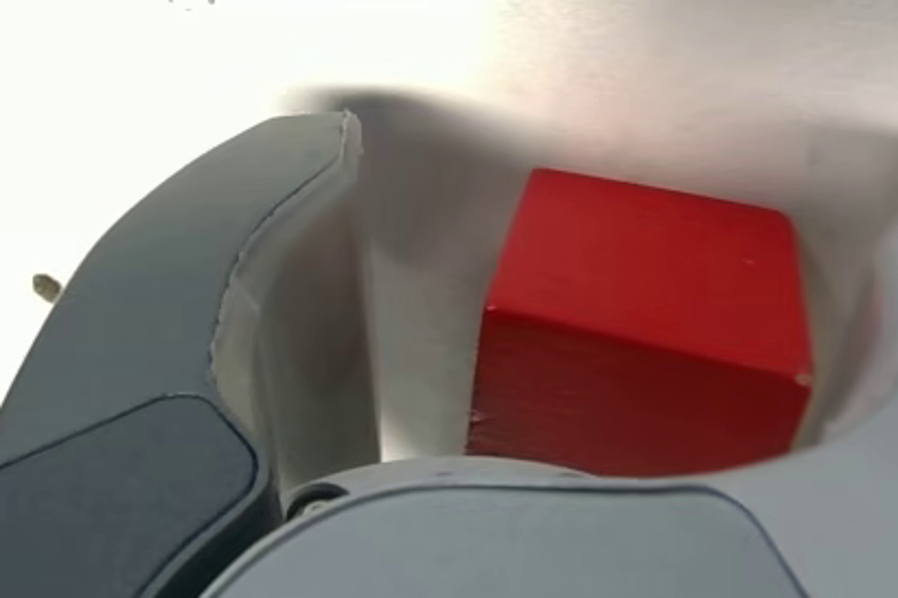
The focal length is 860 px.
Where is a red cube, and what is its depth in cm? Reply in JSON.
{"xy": [647, 331], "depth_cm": 10.9}
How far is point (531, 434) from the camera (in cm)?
12.3
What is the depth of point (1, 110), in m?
0.178
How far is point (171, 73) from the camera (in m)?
0.158
